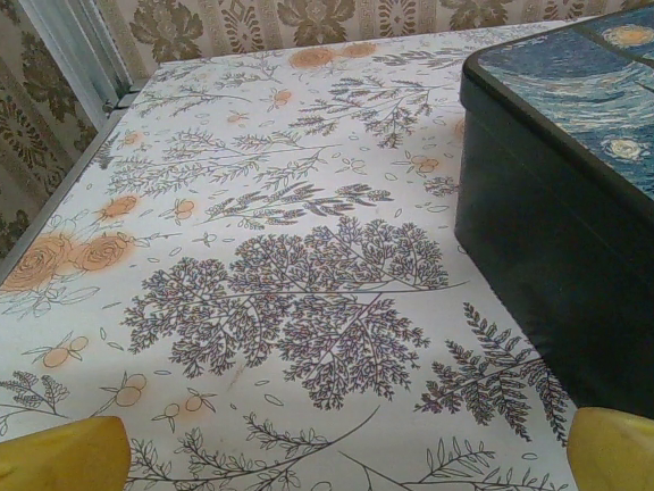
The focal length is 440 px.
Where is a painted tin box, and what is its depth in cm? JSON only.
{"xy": [578, 215], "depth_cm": 12.2}
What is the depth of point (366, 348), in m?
0.186
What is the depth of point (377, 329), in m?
0.192
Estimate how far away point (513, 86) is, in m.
0.144
